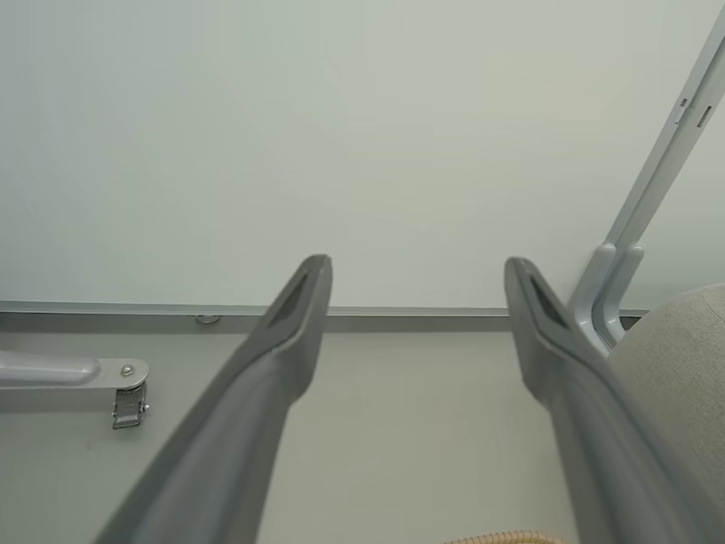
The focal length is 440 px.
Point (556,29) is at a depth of 506 mm.
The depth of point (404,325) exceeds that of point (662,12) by 324 mm.
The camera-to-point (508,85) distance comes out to 544 mm.
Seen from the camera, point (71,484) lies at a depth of 535 mm.
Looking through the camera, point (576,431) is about 67 mm away.
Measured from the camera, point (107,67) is 469 mm away.
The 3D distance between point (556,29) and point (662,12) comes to 156 mm.
